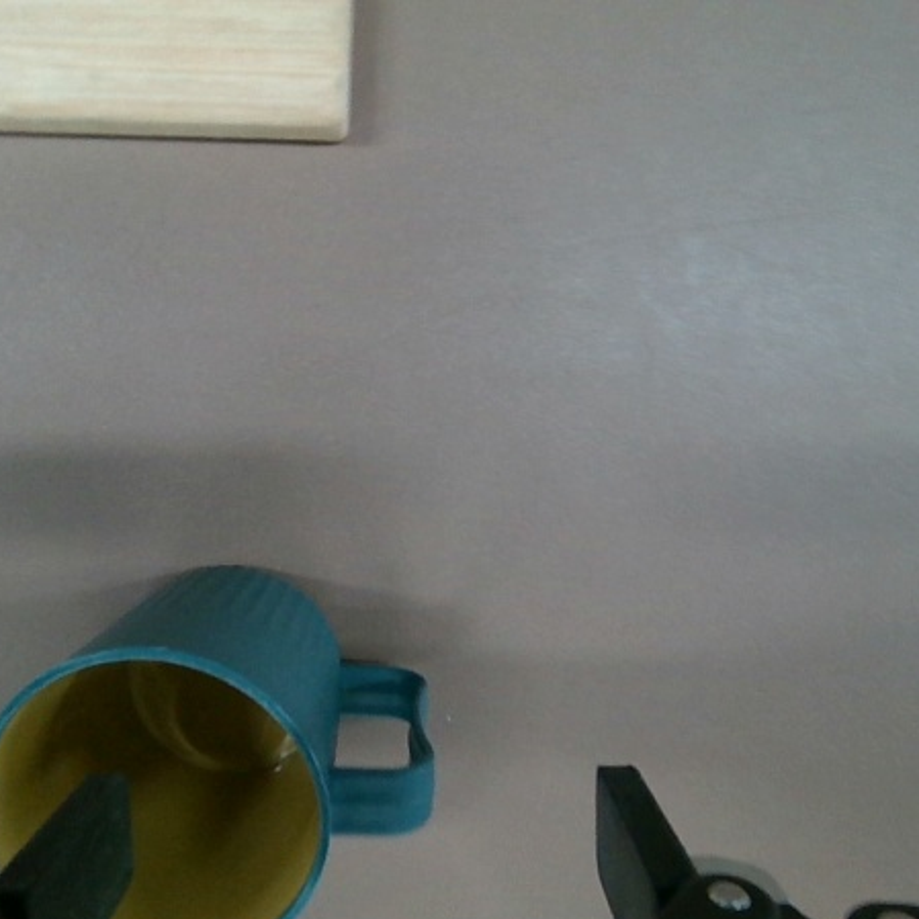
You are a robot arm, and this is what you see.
Which side should I shove the cup seen at column 222, row 717 from, right or left, so it slides out of the frame across the more distant side edge?
=> left
Suppose the robot wants the bamboo cutting board seen at column 250, row 70 dead centre in its view. Should it rotate the camera left or right?
=> left
